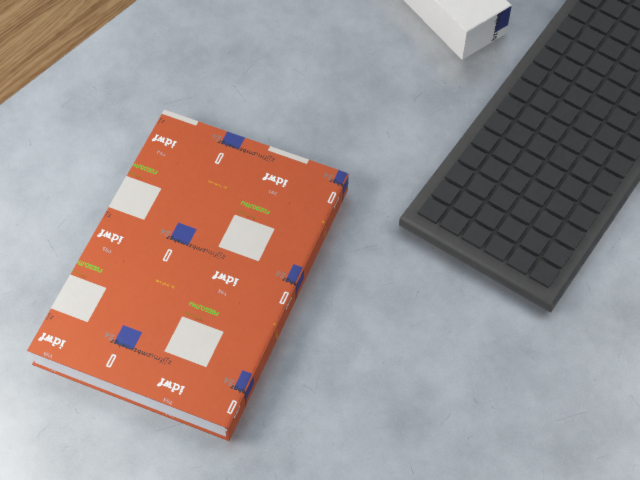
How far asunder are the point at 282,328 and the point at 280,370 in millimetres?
33

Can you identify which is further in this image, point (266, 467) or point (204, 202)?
point (204, 202)

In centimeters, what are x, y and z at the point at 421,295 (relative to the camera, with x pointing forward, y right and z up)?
(104.3, 7.4, -4.0)

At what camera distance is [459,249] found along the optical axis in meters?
1.048

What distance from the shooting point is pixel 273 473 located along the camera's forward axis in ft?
3.187

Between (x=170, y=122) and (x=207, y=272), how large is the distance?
0.441 feet

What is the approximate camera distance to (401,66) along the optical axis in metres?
1.149

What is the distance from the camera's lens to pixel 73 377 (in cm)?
100.4

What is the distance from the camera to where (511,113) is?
1.106 meters

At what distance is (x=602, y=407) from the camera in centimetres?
100.0

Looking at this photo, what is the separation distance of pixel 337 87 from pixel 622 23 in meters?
0.237

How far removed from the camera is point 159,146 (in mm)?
1079

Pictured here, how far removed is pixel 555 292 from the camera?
1.030 meters

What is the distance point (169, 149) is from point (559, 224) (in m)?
0.295

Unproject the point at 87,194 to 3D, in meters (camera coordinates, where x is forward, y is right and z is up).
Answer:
(1.083, -0.175, 0.034)

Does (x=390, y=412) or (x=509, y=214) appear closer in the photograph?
(x=390, y=412)
